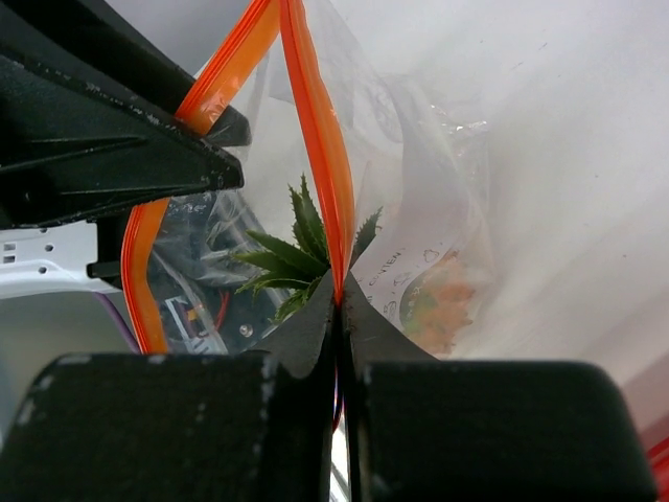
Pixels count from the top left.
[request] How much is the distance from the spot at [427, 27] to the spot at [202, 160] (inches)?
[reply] It's about 14.8 inches.
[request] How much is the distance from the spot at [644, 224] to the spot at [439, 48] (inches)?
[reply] It's about 10.1 inches.
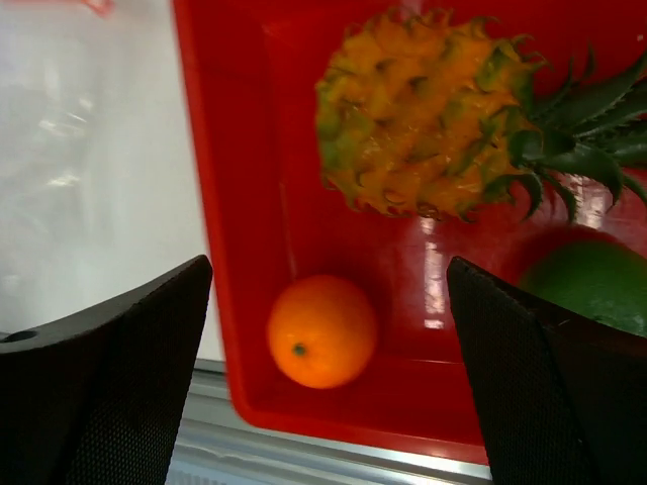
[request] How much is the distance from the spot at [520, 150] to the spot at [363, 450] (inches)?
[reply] It's about 10.9 inches.
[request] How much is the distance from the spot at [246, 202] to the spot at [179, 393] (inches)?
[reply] It's about 6.9 inches.
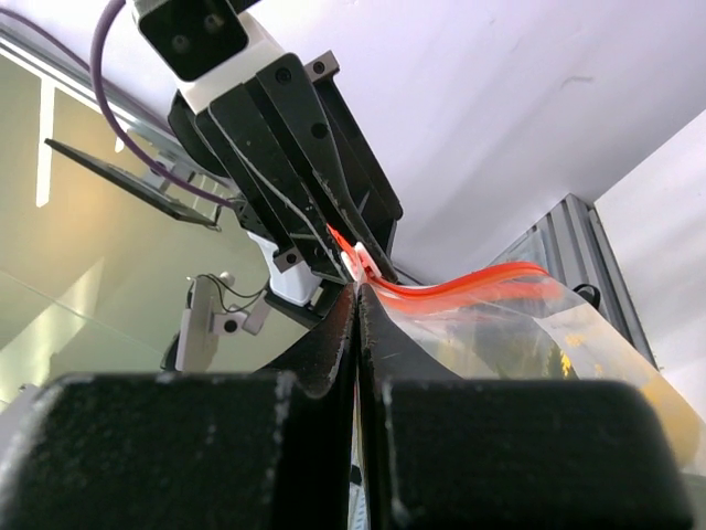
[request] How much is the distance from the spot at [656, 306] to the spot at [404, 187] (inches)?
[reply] It's about 15.8 inches.
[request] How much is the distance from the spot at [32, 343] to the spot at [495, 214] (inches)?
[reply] It's about 55.4 inches.
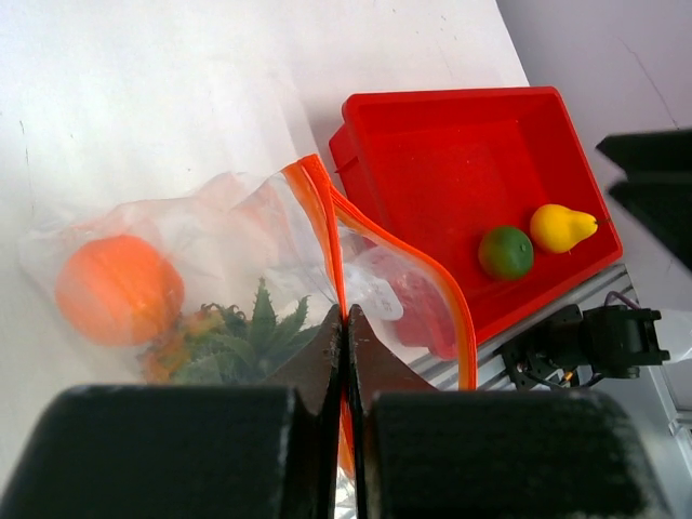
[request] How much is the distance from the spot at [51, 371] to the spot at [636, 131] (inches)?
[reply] It's about 34.6 inches.
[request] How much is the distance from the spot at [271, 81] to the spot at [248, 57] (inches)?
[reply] It's about 1.4 inches.
